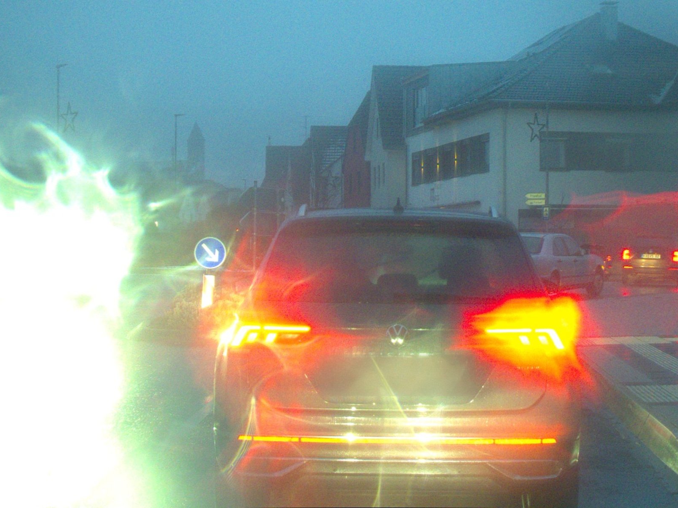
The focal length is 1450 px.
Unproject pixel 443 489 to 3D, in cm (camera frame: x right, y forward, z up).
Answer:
(46, 640, -103)

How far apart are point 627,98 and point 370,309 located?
5866cm

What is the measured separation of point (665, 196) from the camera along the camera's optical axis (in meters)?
64.1

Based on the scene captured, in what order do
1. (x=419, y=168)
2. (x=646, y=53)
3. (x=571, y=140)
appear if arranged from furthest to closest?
(x=419, y=168) → (x=646, y=53) → (x=571, y=140)

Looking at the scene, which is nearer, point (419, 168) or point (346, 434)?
point (346, 434)

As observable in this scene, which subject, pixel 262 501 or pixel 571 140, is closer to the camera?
pixel 262 501

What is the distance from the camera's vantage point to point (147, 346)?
17.9 meters

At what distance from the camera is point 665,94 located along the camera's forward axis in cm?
6437

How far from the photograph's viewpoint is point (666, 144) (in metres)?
64.1

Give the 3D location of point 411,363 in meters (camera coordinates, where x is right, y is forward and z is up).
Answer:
(0.32, 6.51, -0.49)

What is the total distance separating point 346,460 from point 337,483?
107 mm

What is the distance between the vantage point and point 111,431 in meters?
10.7

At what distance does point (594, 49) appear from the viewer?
6806 centimetres

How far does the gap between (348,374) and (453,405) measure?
48 cm

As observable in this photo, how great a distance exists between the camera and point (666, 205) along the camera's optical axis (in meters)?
64.0

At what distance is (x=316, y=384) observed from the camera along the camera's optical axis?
6.50 m

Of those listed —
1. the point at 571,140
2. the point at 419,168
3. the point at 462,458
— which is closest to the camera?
the point at 462,458

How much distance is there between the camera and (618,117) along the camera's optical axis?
6384 centimetres

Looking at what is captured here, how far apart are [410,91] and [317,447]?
1631 mm

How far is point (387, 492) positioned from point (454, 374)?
0.61 metres

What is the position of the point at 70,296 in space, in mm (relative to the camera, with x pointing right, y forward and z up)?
(-4528, 24559, -715)

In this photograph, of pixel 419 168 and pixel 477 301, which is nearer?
pixel 477 301

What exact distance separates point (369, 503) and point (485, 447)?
57cm
